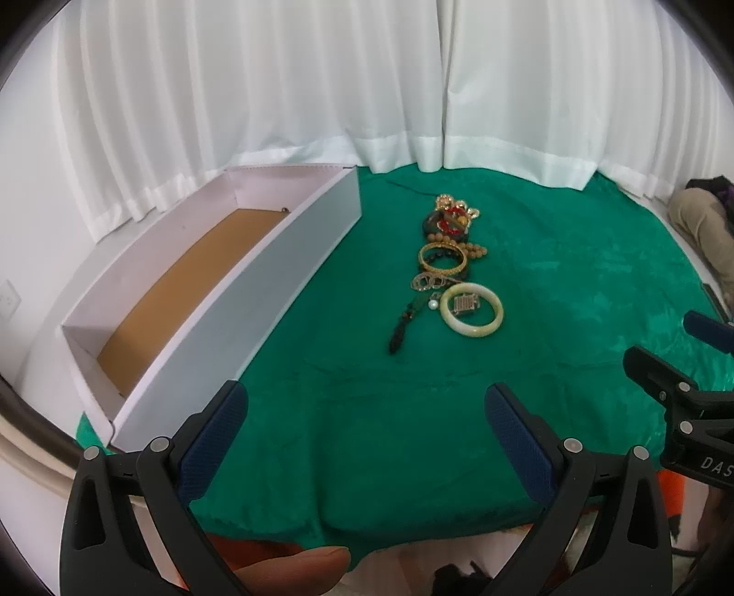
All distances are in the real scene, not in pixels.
The straight-line distance between the spot at pixel (455,349) and the spot at pixel (434,285) is 9 cm.
Of the spot at pixel (455,349) and the spot at pixel (322,148), the shallower in depth is the spot at pixel (455,349).
Going straight from the spot at pixel (417,74) to the spot at pixel (306,537) covers 75 cm.
The camera depth at the spot at pixel (264,434) is 23 cm.
Relative to the camera, the spot at pixel (306,537) sits at a depth of 17 cm.
The spot at pixel (434,285) is at a depth of 34 cm.
In the comparison between the spot at pixel (417,74) and the spot at pixel (438,306), the closer to the camera is the spot at pixel (438,306).
